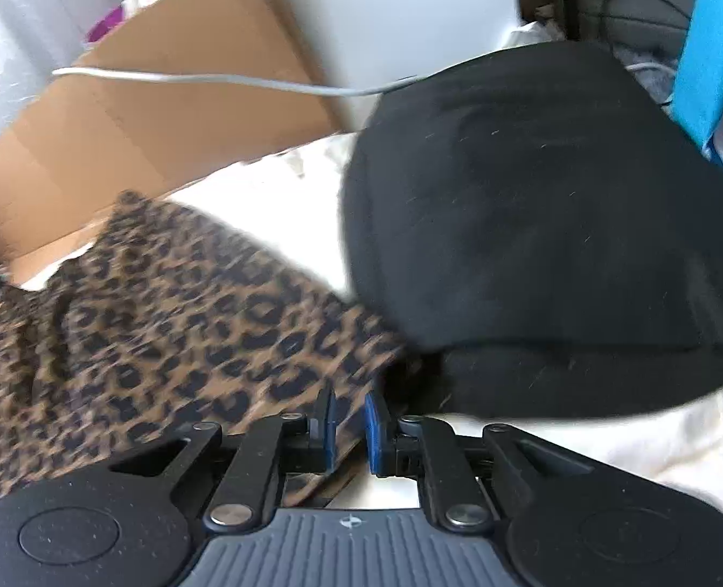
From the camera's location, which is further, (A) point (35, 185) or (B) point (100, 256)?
(A) point (35, 185)

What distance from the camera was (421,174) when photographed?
0.776 ft

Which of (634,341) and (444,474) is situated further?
(634,341)

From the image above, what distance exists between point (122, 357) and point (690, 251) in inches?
14.70

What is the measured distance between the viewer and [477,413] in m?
0.17

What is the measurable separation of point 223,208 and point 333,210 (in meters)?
0.12

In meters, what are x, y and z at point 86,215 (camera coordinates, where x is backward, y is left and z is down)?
(-0.501, 0.418, -0.123)

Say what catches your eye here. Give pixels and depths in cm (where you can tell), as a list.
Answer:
- folded black garment (546, 240): 18.4 cm
- grey cable (258, 82)

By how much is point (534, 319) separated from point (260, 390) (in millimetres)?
150

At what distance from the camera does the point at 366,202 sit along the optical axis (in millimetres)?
258

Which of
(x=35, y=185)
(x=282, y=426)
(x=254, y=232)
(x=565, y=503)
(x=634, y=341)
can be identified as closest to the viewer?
(x=565, y=503)

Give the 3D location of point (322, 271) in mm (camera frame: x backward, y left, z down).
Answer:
(-254, 25, -14)

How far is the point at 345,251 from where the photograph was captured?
0.812 ft

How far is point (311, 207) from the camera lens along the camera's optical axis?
0.30 meters

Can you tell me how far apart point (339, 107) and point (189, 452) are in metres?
0.37

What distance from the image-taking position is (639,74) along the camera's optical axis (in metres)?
0.32

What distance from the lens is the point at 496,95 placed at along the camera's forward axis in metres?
0.26

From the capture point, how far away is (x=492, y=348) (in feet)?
0.56
